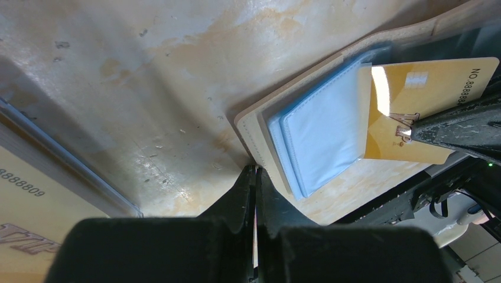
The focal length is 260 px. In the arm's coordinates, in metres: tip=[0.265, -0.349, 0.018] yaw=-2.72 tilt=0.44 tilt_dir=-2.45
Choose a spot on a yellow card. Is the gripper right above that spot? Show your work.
Yellow card: at (418, 88)
Spot straight below the gripper: (252, 169)
Offset right in the image ≈ 0.079 m
Offset up in the image ≈ 0.050 m
Image right, in the arm's axes = (cos(yaw), sin(yaw)) = (cos(-2.72), sin(-2.72)) = (-0.912, -0.409)
Image up, in the arm's axes = (-sin(yaw), cos(yaw)) = (0.409, -0.912)
Move = offset right · image right + offset up · image up = 0.079 · (-0.912, -0.409) + 0.050 · (0.409, -0.912) = (-0.052, -0.078) m
New position = tip + move = (0.265, -0.349) + (-0.052, -0.078) = (0.213, -0.427) m
Length of the move = √((-0.052)² + (-0.078)²) = 0.094 m
Lined up (within 0.02 m)? 0.094 ≥ 0.02, so no
